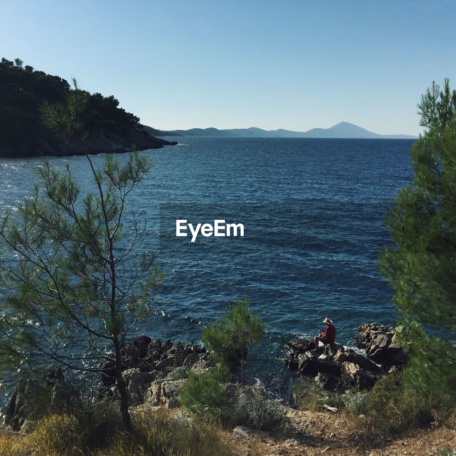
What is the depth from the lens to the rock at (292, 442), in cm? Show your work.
Edges: (284, 442), (299, 442)
Actual size across the line of sight ≈ 32.5 cm
Apparent size = 299 - 284 = 15 px
Focal length ≈ 390 px
Distance from the camera = focal length · actual size / apparent size = 390 · 32.5 / 15 = 845.0 cm
